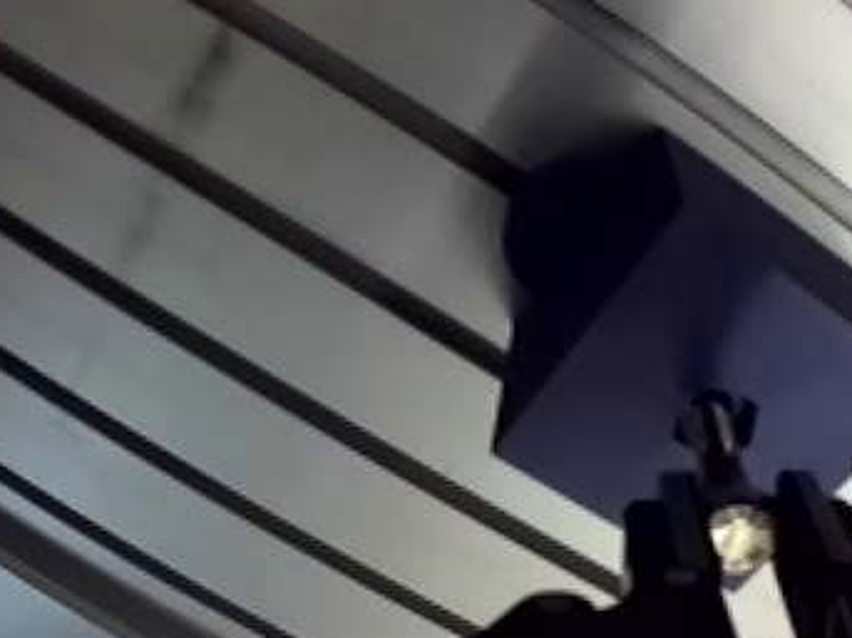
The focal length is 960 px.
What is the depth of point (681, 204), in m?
0.194
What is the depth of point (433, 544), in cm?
32.6
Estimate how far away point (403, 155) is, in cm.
25.8
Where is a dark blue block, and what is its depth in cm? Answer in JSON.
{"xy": [686, 299], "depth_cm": 20.1}
